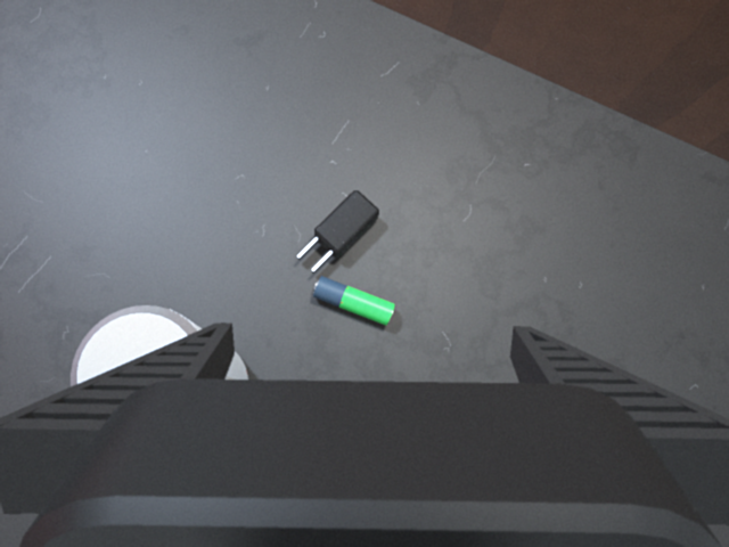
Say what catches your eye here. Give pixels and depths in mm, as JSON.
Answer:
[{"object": "battery", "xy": [353, 300], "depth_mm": 356}, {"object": "plug", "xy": [343, 226], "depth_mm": 364}]

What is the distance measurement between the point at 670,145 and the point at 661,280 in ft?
0.333

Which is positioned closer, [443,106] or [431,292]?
[431,292]

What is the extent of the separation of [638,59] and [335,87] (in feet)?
1.954

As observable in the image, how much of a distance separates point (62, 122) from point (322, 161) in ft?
0.572

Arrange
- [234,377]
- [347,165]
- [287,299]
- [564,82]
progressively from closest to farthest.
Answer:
[234,377], [287,299], [347,165], [564,82]

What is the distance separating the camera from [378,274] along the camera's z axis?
1.232 feet

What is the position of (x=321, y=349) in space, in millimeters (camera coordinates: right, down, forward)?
(-27, 48, 362)

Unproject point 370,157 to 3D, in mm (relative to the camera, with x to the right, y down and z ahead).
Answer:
(4, -79, 394)

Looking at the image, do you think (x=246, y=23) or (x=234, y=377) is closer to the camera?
(x=234, y=377)

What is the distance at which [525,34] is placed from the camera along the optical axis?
856mm

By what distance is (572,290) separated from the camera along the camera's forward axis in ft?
1.257

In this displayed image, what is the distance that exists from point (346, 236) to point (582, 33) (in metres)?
0.629

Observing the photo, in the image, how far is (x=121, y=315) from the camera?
8.93 inches

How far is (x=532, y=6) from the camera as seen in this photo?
2.631 ft

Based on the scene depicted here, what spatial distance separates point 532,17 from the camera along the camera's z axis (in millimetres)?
820

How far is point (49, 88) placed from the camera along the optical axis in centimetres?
38.7

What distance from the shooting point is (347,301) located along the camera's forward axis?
1.168 feet
